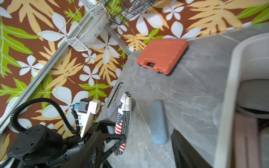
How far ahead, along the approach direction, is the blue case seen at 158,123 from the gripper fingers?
The blue case seen at 158,123: 207 mm.
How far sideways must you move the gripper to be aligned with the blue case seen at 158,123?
It's 94 mm right.
